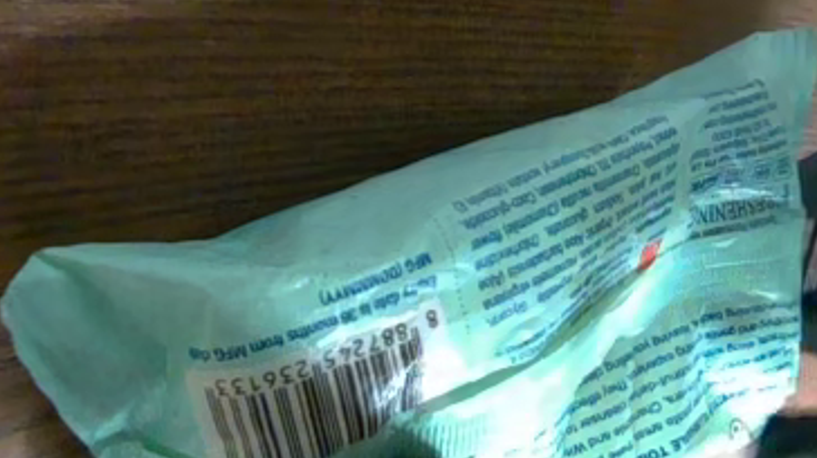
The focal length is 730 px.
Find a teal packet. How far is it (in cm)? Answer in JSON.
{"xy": [515, 313], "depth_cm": 9.8}
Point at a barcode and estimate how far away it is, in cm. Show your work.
Pixel: (290, 423)
Edge pixels: (218, 437), (419, 375)
Span in the image = √((419 − 218)² + (437 − 375)²) = 210 px
Physical span ≈ 2.5 cm
Depth = focal length × physical span / span in the image = 730 × 2.5 / 210 = 8.7 cm
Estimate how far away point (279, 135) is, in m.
0.097
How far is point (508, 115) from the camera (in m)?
0.124
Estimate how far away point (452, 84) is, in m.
0.114
